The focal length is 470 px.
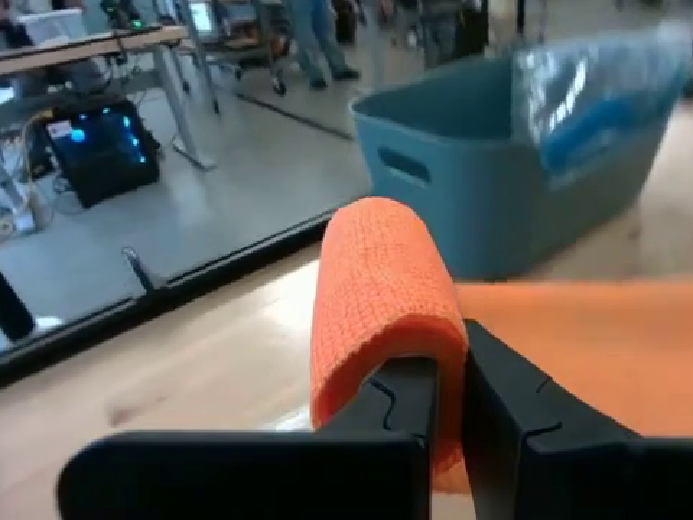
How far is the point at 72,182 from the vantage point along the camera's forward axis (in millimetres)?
2948

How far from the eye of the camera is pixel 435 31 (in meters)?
3.667

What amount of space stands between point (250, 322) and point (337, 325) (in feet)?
0.953

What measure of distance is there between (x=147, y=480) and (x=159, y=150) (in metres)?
3.827

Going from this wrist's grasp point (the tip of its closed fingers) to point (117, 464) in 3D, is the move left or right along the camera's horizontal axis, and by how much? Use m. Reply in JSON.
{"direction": "left", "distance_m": 0.038}

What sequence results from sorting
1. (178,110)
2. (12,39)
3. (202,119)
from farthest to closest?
(202,119) → (178,110) → (12,39)

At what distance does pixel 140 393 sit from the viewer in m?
0.330

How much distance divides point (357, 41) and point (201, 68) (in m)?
1.522

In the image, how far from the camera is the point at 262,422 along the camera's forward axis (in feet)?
0.951

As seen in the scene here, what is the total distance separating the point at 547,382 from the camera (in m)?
0.070

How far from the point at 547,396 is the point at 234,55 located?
5247mm

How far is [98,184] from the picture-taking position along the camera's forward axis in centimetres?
302.2

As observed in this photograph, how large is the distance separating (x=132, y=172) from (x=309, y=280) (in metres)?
3.061

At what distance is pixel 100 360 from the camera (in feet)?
1.209

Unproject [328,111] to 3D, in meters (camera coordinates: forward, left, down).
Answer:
(3.883, 0.137, -1.215)

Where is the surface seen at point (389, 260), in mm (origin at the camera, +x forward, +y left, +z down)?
(108, -10, 0)

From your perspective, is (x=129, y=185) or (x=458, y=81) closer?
(x=458, y=81)

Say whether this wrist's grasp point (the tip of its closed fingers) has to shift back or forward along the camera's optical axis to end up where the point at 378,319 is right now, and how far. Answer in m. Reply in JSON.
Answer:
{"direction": "back", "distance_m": 0.021}

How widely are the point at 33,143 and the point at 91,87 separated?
475mm

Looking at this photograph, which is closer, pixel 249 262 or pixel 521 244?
pixel 521 244

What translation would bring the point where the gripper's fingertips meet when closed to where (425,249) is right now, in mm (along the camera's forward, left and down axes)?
(11, 1, -23)

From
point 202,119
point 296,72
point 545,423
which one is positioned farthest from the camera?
point 296,72

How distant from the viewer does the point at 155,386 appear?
0.333 metres

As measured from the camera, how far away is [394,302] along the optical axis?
9.0 centimetres

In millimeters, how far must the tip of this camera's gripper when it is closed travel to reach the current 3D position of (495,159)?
210

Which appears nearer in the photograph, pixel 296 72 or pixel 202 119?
pixel 202 119

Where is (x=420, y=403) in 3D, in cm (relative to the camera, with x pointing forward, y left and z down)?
(6.6, -1.1, 2.0)
